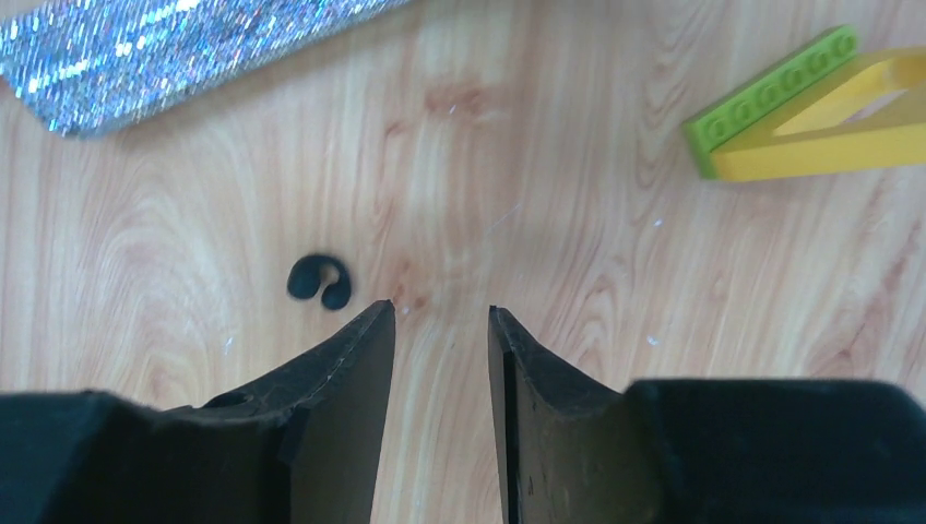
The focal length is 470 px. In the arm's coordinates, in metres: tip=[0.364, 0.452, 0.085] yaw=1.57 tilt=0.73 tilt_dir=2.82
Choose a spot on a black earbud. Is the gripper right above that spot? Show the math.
Black earbud: pixel (304, 284)
Going straight down, the gripper lands at: (406, 271)
Gap right in the image ≈ -0.044 m
Gap up in the image ≈ -0.001 m
Image right, in the arm's axes = (cos(yaw), sin(yaw)) = (cos(1.57), sin(1.57)) = (0.001, 1.000)
Image up, in the arm's axes = (-sin(yaw), cos(yaw)) = (-1.000, 0.001)
Move = gap right × image right + gap up × image up = -0.044 × (0.001, 1.000) + (-0.001) × (-1.000, 0.001) = (0.001, -0.044) m
Goal = tip + move = (0.364, 0.452) + (0.001, -0.044) = (0.365, 0.408) m
Distance to move = √(0.001² + (-0.044)²) = 0.044 m
Lined up (within 0.02 m)? 0.044 ≥ 0.02, so no
